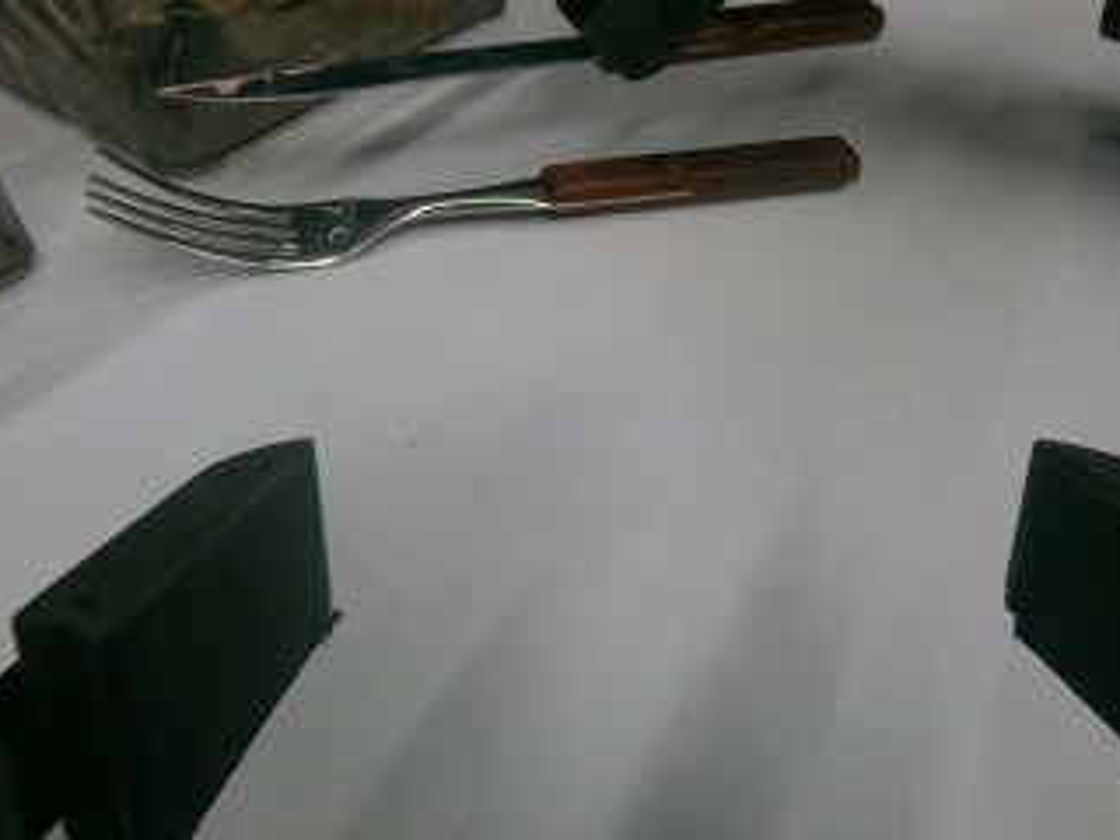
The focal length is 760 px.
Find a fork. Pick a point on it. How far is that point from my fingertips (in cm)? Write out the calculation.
Where the fingertips would meet: pixel (667, 463), depth ≈ 11.2 cm
Fork: pixel (271, 236), depth ≈ 17.9 cm
Ahead = object depth - fingertip depth = 17.9 - 11.2 = 6.7 cm
Right of the fingertips ≈ -8.7 cm
Down from the fingertips ≈ -5.0 cm
Total distance = √(ahead² + right² + down²) = √(6.7² + (-8.7)² + (-5.0)²) = 12.1 cm
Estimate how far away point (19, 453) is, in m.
0.138
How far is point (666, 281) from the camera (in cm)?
19.2
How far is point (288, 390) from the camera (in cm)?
15.5
